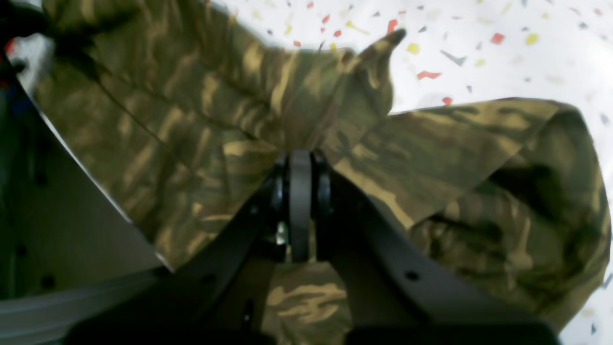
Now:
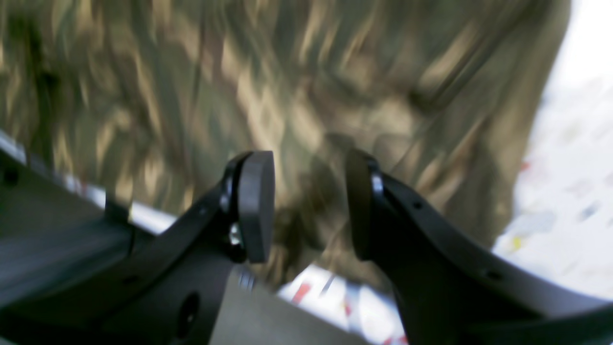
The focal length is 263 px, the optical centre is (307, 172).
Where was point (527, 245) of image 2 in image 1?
out of view
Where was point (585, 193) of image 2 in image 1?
out of view
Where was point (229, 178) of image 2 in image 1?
on the gripper
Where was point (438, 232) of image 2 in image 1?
on the gripper
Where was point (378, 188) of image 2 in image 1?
on the gripper
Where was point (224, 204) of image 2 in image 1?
on the gripper
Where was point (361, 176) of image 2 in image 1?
on the gripper
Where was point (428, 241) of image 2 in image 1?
on the gripper
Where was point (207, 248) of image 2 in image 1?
on the gripper
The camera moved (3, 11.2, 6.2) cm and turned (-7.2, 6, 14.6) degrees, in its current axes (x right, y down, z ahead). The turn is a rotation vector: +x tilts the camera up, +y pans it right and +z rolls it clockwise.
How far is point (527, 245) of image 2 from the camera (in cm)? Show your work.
Match in image 1: out of view, so can't triangulate
Depth by eye: about 17.5 cm
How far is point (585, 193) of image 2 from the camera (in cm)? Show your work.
Match in image 1: out of view, so can't triangulate
Depth by eye: about 16.7 cm
